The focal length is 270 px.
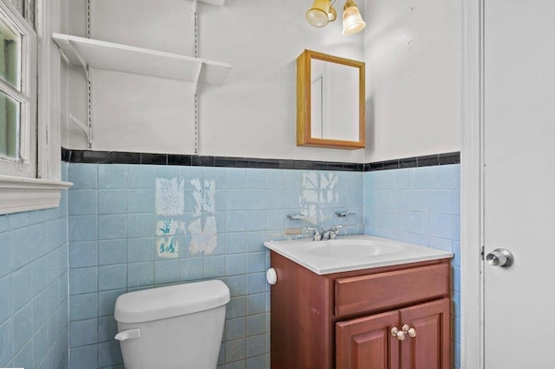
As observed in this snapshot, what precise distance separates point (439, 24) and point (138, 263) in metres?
1.80

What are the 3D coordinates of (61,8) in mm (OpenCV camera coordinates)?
(-896, -731, 1118)

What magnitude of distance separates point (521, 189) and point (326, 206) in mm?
871

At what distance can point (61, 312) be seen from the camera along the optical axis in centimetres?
104

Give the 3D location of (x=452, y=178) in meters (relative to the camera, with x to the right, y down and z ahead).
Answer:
(0.79, -0.03, 1.24)

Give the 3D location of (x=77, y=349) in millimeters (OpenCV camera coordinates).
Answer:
(-855, 706, 1136)

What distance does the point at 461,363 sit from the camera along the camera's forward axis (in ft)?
3.83

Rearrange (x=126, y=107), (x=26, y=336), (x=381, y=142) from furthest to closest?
(x=381, y=142)
(x=126, y=107)
(x=26, y=336)

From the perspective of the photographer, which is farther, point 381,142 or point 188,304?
point 381,142

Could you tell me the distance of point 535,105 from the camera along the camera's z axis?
3.09ft

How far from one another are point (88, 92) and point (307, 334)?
1385mm

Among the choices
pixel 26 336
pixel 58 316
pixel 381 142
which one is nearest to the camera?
pixel 26 336

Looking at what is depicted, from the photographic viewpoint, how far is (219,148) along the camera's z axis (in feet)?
4.59

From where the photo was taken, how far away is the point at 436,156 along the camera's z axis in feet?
4.33

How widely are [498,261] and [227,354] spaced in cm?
127

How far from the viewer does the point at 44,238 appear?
2.93ft

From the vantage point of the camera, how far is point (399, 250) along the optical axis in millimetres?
1321

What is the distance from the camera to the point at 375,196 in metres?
1.67

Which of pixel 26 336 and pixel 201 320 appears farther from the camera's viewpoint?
pixel 201 320

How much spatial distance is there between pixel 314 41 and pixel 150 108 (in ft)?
3.35

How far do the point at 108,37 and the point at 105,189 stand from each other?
69cm

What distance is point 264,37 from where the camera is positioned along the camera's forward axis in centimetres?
151

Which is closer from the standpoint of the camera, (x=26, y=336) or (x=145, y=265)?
(x=26, y=336)
